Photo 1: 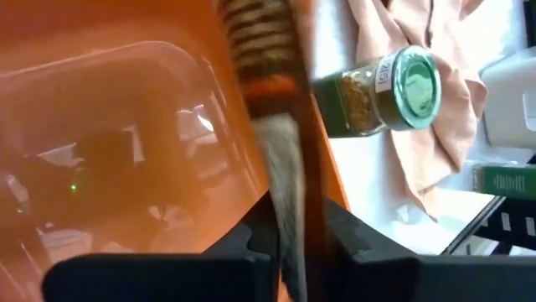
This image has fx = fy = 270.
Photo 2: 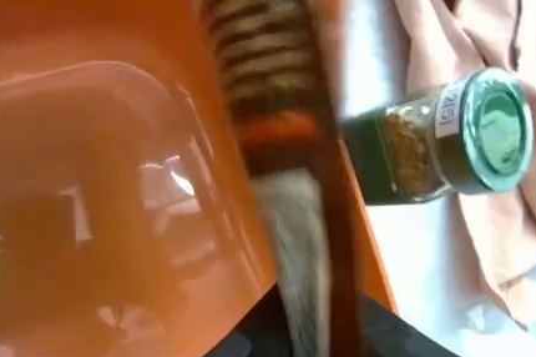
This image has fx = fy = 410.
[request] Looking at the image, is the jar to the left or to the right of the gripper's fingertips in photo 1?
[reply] right
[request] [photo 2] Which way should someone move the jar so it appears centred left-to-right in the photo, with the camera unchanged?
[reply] left
